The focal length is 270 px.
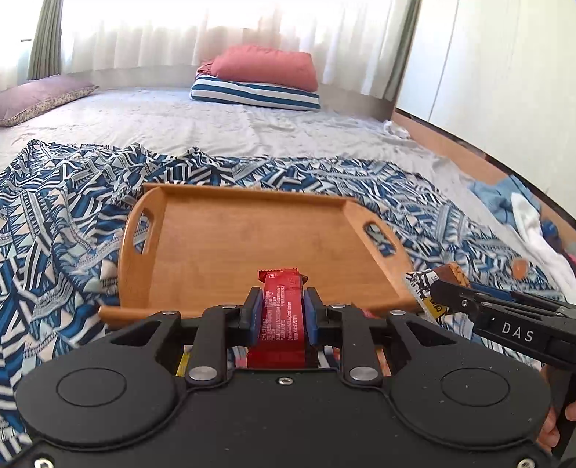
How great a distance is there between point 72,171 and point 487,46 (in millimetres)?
1587

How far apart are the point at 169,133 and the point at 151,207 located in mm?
444

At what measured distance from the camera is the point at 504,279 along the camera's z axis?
409 mm

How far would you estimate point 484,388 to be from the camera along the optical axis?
0.045 meters

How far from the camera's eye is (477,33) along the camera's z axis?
795mm

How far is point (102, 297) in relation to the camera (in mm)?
223

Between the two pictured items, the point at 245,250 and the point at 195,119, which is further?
the point at 195,119

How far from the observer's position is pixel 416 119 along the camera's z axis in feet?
4.507

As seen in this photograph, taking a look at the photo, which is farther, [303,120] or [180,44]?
[180,44]

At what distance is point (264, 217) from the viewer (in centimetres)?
41.3

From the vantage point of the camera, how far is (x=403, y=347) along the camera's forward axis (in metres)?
0.073

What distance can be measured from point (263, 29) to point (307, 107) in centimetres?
61.4

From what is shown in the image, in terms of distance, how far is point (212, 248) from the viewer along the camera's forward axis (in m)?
0.331

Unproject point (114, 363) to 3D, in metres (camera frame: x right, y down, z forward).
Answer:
(-0.045, 0.034, 0.055)

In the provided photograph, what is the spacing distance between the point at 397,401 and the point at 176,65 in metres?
1.714

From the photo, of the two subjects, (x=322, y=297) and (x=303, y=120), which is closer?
(x=322, y=297)

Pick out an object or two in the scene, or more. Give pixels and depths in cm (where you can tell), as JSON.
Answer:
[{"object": "peanut packet", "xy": [446, 275]}, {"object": "red snack bar", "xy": [281, 308], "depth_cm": 14.0}, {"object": "empty wooden tray", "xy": [221, 249], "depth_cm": 33.3}]

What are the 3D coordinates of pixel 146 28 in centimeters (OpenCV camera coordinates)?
(-80.3, -116.1, 106.9)
